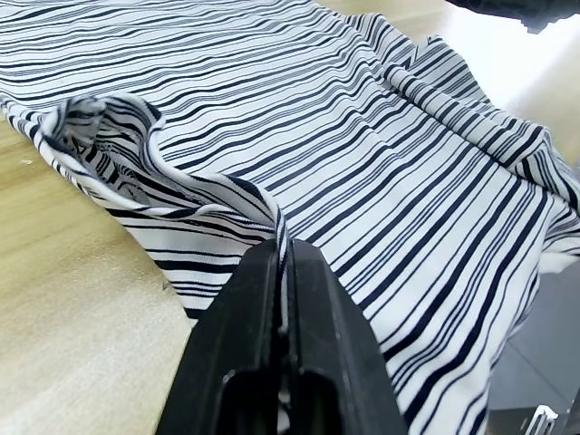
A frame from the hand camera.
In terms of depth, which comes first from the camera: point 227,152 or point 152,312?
Point 152,312 is closer to the camera.
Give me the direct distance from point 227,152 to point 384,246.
About 10.7 centimetres.
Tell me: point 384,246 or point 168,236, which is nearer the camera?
Point 168,236, I think.
